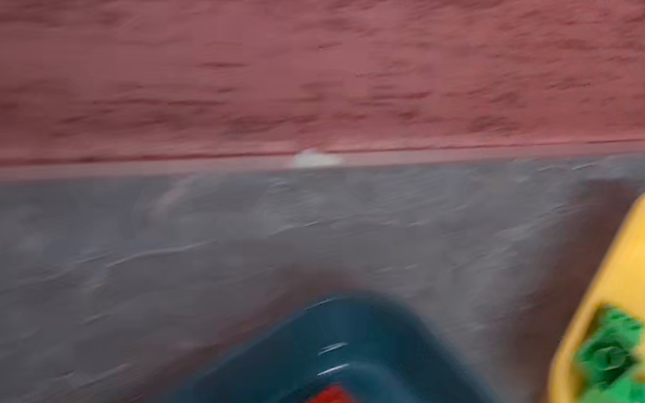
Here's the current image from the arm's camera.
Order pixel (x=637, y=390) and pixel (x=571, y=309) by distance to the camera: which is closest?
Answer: pixel (x=637, y=390)
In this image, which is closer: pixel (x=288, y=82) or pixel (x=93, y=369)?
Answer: pixel (x=93, y=369)
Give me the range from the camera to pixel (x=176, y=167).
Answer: about 18.0 inches
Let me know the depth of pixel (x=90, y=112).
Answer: about 17.9 inches
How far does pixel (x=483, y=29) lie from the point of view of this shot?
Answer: about 16.3 inches
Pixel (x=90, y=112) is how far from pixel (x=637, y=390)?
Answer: about 16.6 inches
